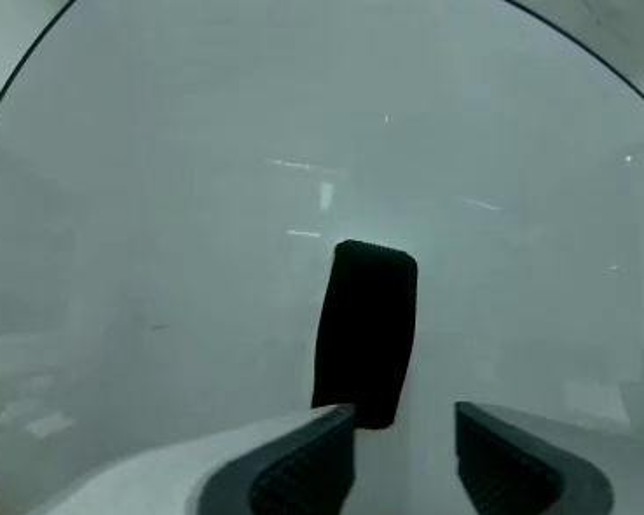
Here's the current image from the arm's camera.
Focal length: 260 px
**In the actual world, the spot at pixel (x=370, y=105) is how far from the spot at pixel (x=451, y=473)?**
About 30.1 cm

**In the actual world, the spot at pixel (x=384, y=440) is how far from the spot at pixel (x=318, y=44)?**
About 33.4 cm

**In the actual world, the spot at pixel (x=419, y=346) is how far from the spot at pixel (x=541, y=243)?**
About 15.1 cm

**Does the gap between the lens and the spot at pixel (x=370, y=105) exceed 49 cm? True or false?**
False

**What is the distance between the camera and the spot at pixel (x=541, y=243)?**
About 18.1 cm

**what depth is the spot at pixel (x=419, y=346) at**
About 16.4 cm

